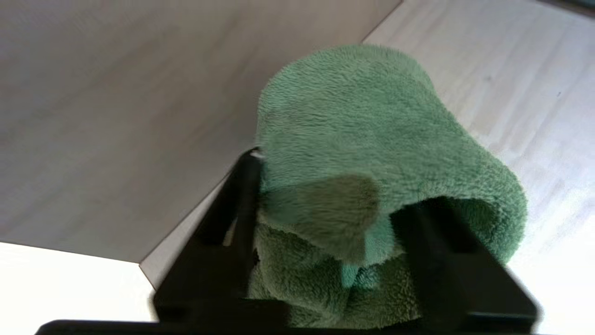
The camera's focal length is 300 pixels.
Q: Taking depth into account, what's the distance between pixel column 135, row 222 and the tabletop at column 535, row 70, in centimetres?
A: 25.9 centimetres.
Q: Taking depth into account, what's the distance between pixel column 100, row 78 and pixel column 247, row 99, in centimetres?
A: 8.1 centimetres.
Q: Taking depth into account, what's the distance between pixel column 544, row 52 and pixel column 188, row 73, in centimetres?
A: 21.9 centimetres.
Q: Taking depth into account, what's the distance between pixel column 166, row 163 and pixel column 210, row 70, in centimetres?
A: 5.3 centimetres.
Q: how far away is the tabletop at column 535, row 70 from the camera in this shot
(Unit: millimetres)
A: 190 millimetres.
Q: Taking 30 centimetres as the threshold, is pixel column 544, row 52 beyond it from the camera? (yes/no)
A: No.
